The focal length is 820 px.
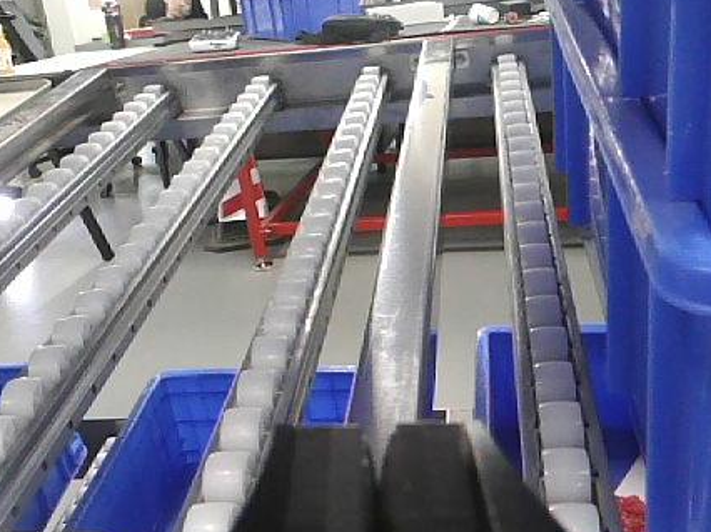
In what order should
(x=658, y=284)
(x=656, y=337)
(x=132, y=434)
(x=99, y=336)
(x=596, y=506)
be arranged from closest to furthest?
1. (x=658, y=284)
2. (x=656, y=337)
3. (x=596, y=506)
4. (x=99, y=336)
5. (x=132, y=434)

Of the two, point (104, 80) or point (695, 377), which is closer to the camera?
point (695, 377)

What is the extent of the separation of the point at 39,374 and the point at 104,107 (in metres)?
0.559

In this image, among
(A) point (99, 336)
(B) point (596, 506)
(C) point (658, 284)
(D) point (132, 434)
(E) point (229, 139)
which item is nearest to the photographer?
(C) point (658, 284)

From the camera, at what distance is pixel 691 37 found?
244 millimetres

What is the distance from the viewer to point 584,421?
0.439 metres

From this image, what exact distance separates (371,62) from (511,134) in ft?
1.087

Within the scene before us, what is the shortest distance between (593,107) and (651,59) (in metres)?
0.036

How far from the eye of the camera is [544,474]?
1.334 feet

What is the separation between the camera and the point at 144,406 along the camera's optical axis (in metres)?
1.242

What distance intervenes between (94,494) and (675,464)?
951mm

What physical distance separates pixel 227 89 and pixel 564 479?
72.4cm

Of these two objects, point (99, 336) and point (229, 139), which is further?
point (229, 139)

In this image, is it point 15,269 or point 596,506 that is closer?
point 596,506

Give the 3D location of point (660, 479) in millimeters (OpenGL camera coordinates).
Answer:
(126, -89, -343)

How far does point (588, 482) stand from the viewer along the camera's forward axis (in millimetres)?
394

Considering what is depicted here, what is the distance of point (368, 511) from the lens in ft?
0.312

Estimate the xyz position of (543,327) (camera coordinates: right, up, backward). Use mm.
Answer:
(120, -39, -524)

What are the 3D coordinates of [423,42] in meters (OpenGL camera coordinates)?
(0.090, 0.298, -1.090)

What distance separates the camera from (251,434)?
0.444 metres

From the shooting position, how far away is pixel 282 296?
592 mm

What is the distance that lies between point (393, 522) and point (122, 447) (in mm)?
1133

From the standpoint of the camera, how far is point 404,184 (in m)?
0.707
